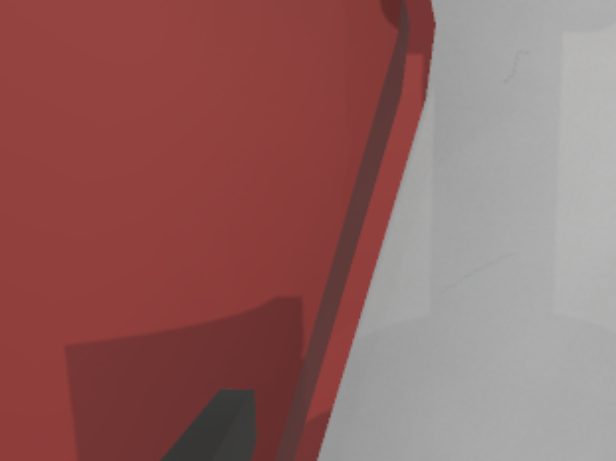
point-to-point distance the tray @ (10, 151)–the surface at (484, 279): 7.8 cm
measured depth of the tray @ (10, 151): 18.7 cm
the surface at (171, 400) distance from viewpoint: 20.2 cm
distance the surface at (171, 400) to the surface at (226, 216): 3.5 cm
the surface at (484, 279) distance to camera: 19.4 cm
